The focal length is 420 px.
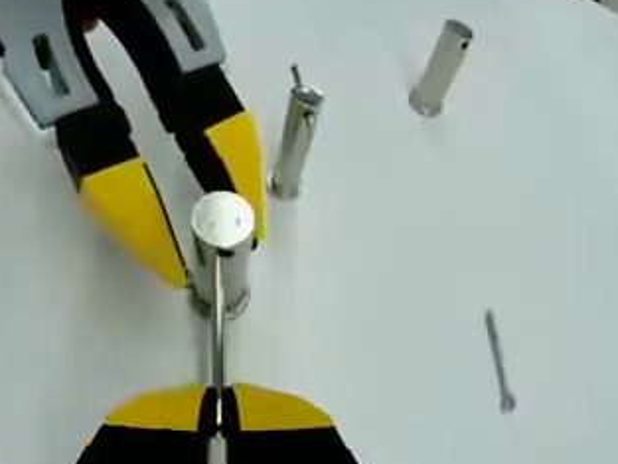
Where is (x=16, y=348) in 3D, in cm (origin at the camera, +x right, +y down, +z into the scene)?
(-12.0, 5.3, 14.1)

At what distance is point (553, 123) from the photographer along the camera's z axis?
1.007ft

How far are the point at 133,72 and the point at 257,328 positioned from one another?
0.178m

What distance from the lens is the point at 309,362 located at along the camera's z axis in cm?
17.1

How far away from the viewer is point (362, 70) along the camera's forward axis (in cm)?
27.7

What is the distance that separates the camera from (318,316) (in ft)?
0.598

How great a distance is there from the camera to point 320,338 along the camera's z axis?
178mm

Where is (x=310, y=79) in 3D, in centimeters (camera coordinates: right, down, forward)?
(0.4, -9.8, 26.1)

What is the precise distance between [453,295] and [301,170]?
99 millimetres

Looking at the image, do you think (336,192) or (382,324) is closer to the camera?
(382,324)

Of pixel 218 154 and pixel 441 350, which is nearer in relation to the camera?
pixel 218 154

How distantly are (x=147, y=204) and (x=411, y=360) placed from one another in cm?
13.2

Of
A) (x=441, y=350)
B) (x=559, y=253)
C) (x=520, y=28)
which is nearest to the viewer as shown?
(x=441, y=350)

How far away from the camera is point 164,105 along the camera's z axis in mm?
146

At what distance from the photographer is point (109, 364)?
0.493 feet

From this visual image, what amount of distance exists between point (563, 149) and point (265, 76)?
244 millimetres

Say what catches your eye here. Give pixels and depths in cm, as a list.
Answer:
- loose cotter pin (502, 362): 18.9 cm
- upright metal pin (220, 235): 12.0 cm

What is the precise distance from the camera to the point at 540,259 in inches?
8.99
